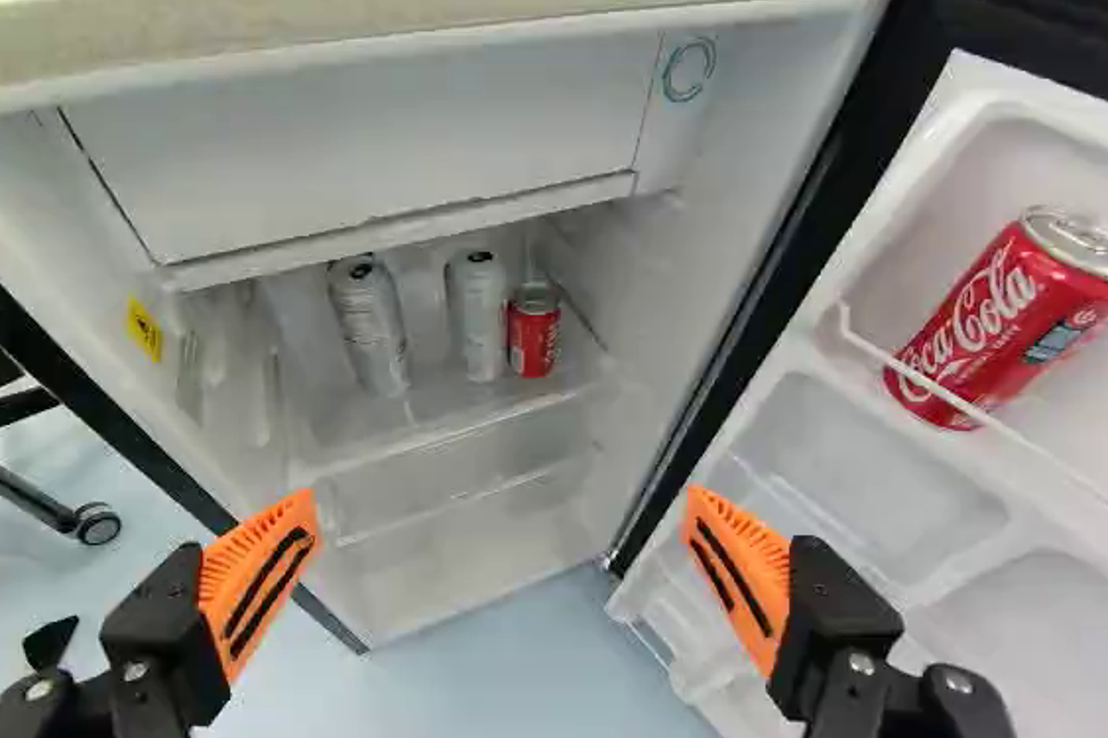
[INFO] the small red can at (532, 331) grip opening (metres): 0.056
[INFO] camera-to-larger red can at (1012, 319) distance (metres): 0.198
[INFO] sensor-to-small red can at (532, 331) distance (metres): 0.505
